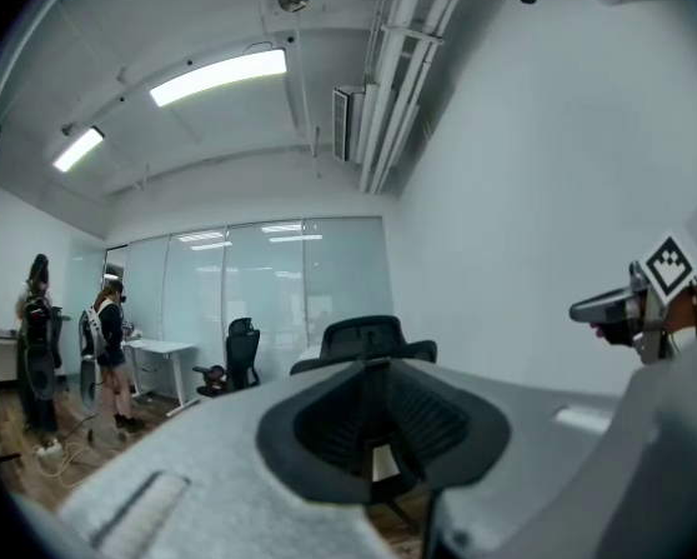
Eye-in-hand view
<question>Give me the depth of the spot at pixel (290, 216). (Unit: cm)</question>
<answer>232.6 cm or so.</answer>
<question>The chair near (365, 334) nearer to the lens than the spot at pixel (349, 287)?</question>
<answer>yep</answer>
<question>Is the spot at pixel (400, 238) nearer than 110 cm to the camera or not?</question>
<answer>nope</answer>
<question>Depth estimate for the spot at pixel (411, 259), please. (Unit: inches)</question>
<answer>The spot at pixel (411, 259) sits about 86.3 in away.</answer>
